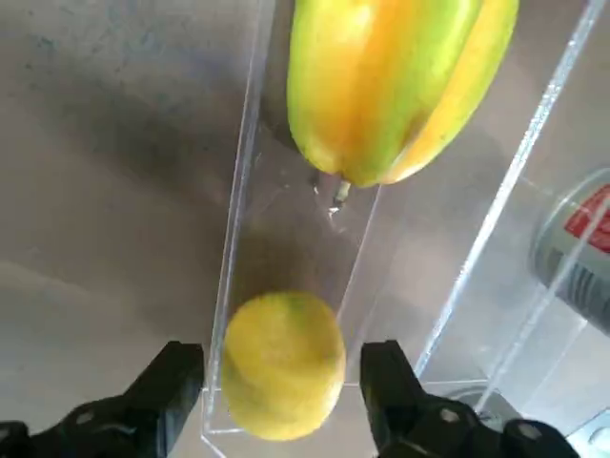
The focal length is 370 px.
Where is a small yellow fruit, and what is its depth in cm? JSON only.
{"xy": [283, 364], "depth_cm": 14.7}
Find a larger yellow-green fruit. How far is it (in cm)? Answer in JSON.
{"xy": [400, 85], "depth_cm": 10.2}
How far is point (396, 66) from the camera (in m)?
0.101
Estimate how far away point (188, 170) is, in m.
0.163
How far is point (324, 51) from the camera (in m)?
0.106
